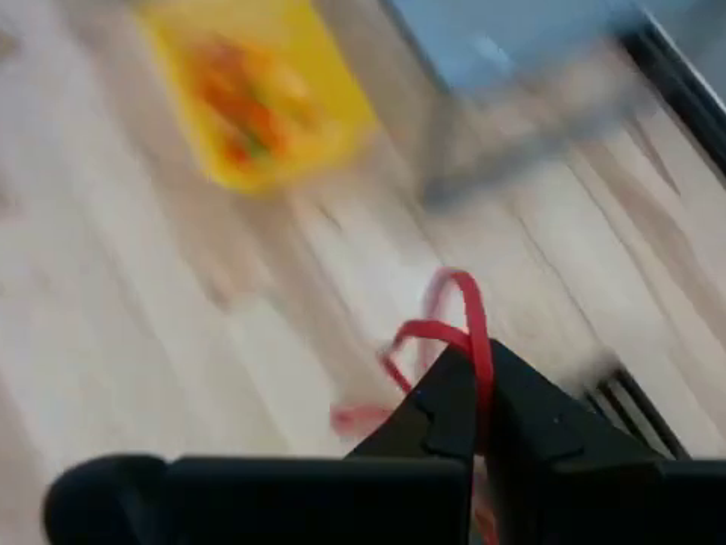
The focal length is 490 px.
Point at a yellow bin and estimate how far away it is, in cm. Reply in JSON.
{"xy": [269, 100], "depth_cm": 38.4}
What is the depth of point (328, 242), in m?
0.368
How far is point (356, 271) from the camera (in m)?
0.364
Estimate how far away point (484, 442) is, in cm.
8.8
